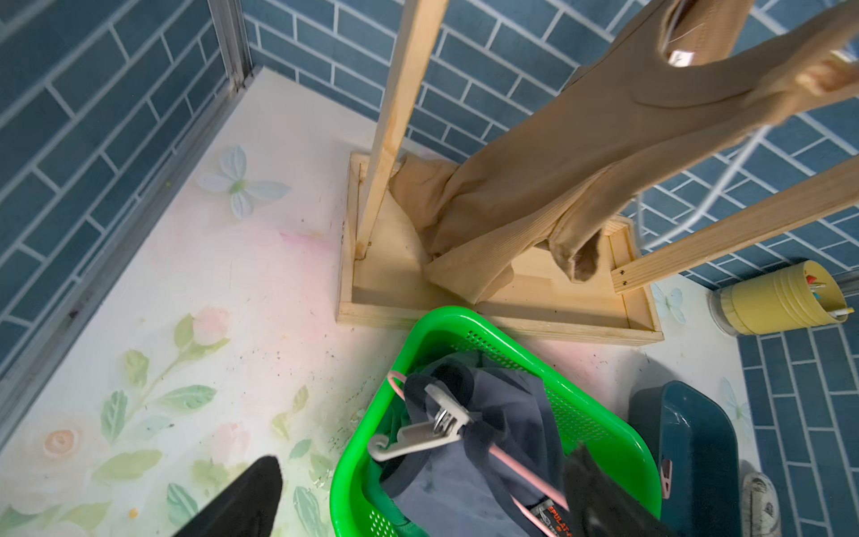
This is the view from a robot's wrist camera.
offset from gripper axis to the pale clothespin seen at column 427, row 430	right 0.005 metres, down 0.078 metres
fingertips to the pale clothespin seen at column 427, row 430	0.108 metres
